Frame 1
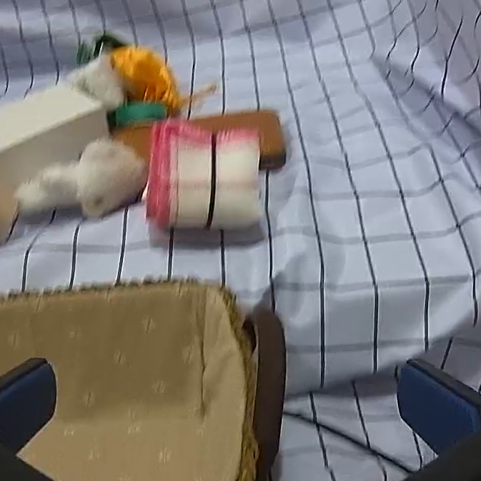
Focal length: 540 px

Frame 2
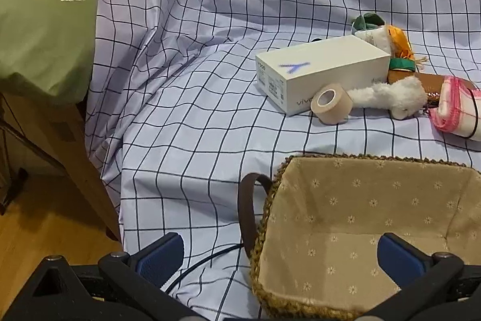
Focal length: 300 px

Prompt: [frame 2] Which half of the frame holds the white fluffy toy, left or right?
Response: Right

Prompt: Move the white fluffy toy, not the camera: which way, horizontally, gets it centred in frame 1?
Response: Right

